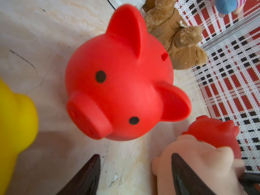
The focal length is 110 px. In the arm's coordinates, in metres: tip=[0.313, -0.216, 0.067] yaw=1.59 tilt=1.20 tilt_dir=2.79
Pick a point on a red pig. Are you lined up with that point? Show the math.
Red pig: pixel (121, 76)
Spot straight below the gripper: (102, 163)
Error right in the picture: about -0.043 m (measured in the arm's xy plane; from this camera angle, the point appears right of the landing spot)
Error up in the picture: about 0.041 m
Picture right, in the arm's axes = (cos(yaw), sin(yaw)) = (cos(1.59), sin(1.59)) = (-0.019, 1.000)
Picture up, in the arm's axes = (-sin(yaw), cos(yaw)) = (-1.000, -0.019)
Move = error right * picture right + error up * picture up = -0.043 * (-0.019, 1.000) + 0.041 * (-1.000, -0.019) = (-0.040, -0.044) m
New position = tip + move = (0.313, -0.216) + (-0.040, -0.044) = (0.273, -0.260) m
Distance to move = sqrt((-0.040)^2 + (-0.044)^2) = 0.059 m
Lined up (within 0.02 m)? 0.059 >= 0.02, so no
